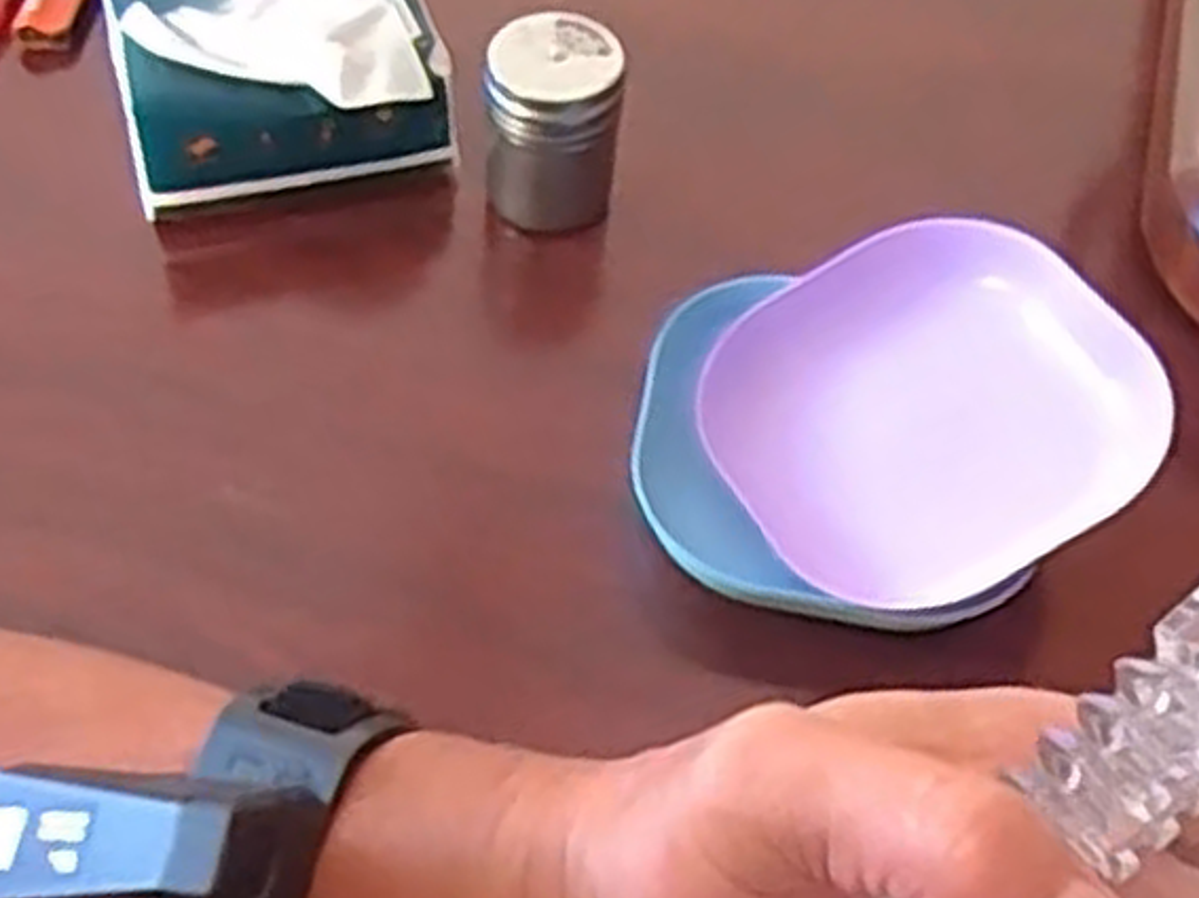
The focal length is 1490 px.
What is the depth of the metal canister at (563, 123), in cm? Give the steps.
Edge pixels: (554, 10), (554, 236)
Actual size ≈ 8.6 cm
Size in the image = 236 − 10 = 226 px
Distance = focal length × actual size / size in the image = 1490 × 8.6 / 226 = 56.7 cm
